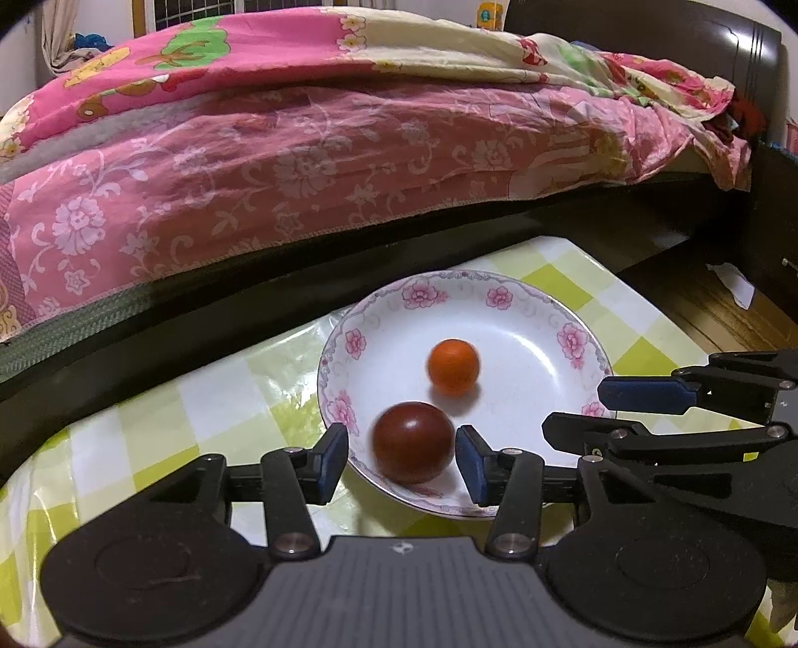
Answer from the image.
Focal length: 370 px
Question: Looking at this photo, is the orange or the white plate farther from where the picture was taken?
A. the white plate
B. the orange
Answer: A

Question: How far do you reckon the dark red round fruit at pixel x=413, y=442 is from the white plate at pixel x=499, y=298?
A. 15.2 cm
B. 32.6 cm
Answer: A

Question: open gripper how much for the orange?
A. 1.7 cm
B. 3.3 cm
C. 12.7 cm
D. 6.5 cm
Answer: B

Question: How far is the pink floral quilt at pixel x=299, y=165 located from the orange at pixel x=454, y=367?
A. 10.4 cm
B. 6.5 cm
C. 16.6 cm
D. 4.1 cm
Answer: C

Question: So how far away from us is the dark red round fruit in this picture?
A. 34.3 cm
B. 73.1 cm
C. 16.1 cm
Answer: C

